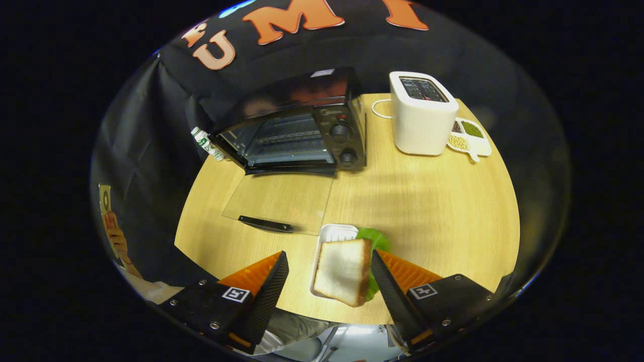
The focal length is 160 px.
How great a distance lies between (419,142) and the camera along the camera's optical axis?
11.55 inches

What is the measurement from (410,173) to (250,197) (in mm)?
394

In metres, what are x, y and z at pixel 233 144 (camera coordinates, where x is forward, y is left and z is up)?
(0.348, 0.229, 0.123)

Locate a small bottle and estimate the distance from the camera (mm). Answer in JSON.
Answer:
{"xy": [206, 144], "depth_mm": 440}

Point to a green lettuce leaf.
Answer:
(377, 240)

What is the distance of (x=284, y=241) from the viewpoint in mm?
320

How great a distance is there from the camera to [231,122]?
0.270m

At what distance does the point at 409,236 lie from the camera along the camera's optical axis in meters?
0.261

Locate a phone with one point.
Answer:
[106, 207]

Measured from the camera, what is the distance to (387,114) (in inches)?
17.29

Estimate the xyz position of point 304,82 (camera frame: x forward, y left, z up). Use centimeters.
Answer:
(27.8, 4.6, 25.4)

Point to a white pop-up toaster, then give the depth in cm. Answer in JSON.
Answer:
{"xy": [422, 114], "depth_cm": 22.6}

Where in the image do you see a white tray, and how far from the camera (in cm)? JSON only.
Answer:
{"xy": [334, 232], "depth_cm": 26.2}

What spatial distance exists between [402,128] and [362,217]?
0.721ft

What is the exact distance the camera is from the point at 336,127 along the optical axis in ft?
0.761

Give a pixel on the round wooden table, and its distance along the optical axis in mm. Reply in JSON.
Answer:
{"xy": [427, 211], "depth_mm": 273}

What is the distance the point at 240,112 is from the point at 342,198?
308 mm

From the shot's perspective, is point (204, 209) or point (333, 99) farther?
point (204, 209)

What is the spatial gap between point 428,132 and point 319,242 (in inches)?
12.10

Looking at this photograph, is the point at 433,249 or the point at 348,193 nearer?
the point at 433,249

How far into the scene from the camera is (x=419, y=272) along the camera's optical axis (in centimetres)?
8.9

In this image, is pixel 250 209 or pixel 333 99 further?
pixel 250 209

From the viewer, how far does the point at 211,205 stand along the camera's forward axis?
43.6cm
